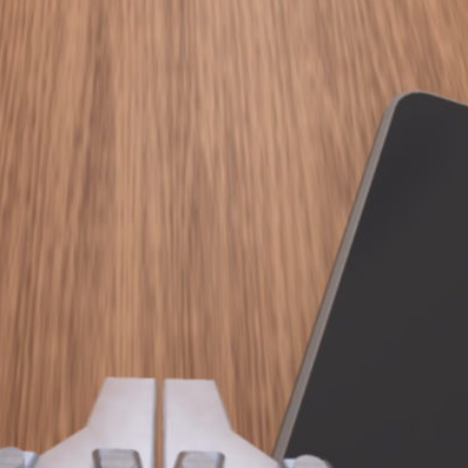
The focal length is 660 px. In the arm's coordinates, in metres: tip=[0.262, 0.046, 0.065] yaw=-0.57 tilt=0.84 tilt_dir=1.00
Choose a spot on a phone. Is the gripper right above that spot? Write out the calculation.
Phone: pixel (424, 325)
Where the gripper would land if lowered vertically: (157, 441)
Gap right in the picture ≈ 0.067 m
Gap up in the picture ≈ 0.030 m
Picture right, in the arm's axes = (cos(yaw), sin(yaw)) = (cos(-0.57), sin(-0.57)) = (0.842, -0.540)
Picture up, in the arm's axes = (-sin(yaw), cos(yaw)) = (0.540, 0.842)
Move = gap right × picture right + gap up × picture up = 0.067 × (0.842, -0.540) + 0.030 × (0.540, 0.842) = (0.073, -0.011) m
New position = tip + move = (0.262, 0.046) + (0.073, -0.011) = (0.335, 0.035) m
Length of the move = √(0.073² + (-0.011)²) = 0.074 m
Lined up (within 0.02 m)? 0.074 ≥ 0.02, so no
